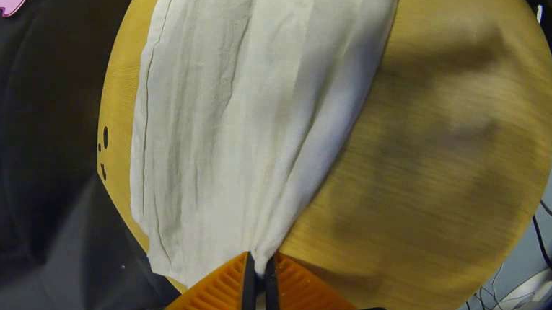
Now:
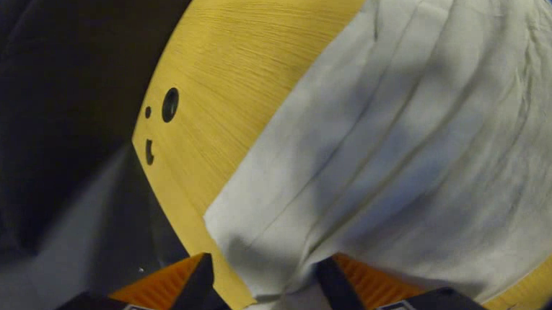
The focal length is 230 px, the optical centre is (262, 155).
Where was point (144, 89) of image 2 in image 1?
[96, 132]
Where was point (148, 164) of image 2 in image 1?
[104, 179]
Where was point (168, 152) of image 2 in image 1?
[111, 169]
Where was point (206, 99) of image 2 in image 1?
[115, 127]
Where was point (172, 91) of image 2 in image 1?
[105, 129]
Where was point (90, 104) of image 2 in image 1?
[64, 149]
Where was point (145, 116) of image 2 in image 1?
[98, 150]
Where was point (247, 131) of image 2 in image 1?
[125, 136]
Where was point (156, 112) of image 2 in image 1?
[101, 145]
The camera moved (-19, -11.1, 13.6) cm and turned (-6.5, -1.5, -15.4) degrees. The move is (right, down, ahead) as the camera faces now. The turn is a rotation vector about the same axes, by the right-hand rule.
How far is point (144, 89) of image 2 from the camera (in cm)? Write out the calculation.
Match in image 1: (96, 132)
Lens distortion: too large to triangulate
Depth ≈ 40.1 cm
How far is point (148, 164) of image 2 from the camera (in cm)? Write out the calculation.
Match in image 1: (104, 179)
Lens distortion: too large to triangulate
Depth ≈ 35.8 cm
